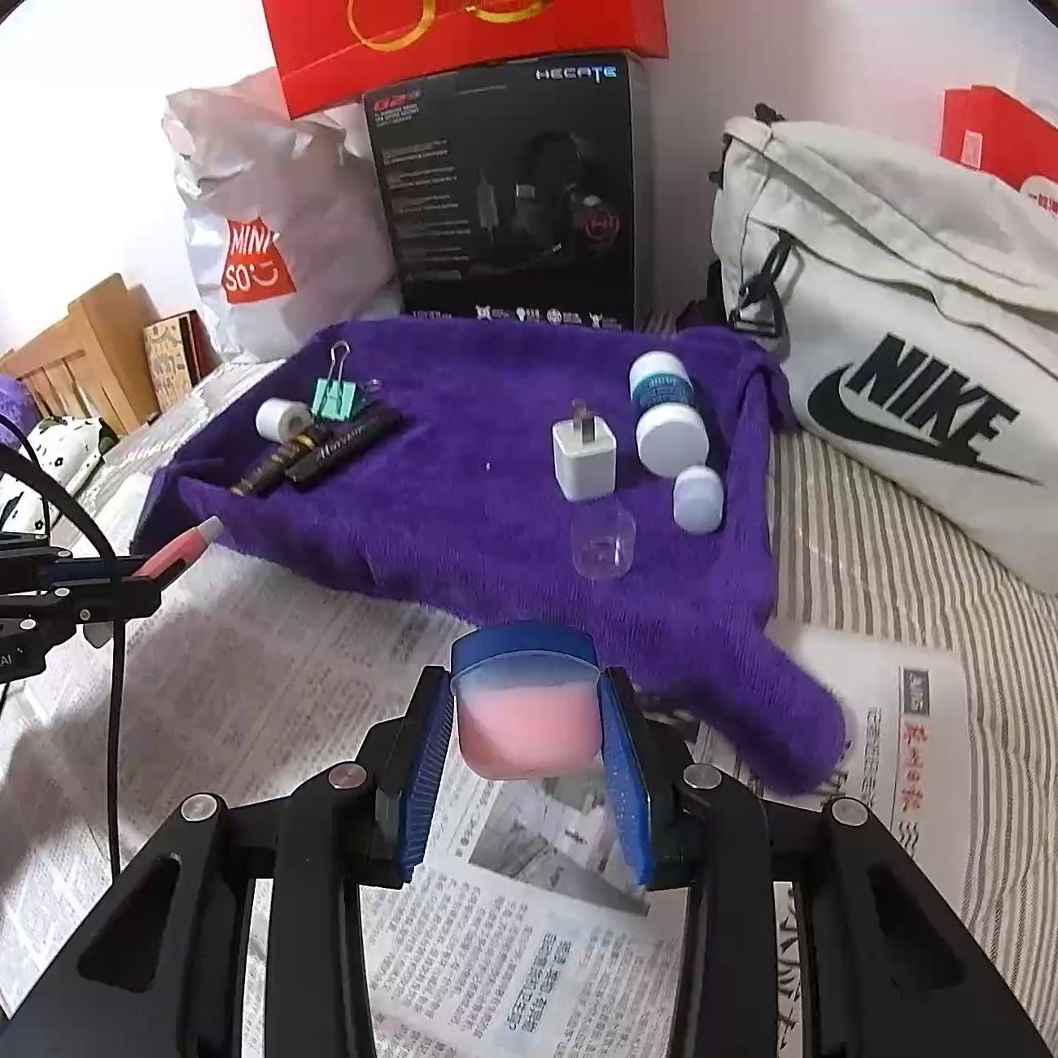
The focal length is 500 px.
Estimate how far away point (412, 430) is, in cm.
29.7
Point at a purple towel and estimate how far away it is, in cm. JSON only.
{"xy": [453, 516], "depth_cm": 24.2}
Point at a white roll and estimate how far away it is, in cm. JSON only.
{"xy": [281, 420], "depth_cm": 28.5}
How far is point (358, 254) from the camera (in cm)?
35.8
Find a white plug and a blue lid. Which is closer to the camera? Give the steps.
White plug: at (584, 439), depth ≈ 22.5 cm
Blue lid: at (516, 637), depth ≈ 11.8 cm
Comparison: 11.8 < 22.5
Answer: blue lid
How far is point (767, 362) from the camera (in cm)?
24.6
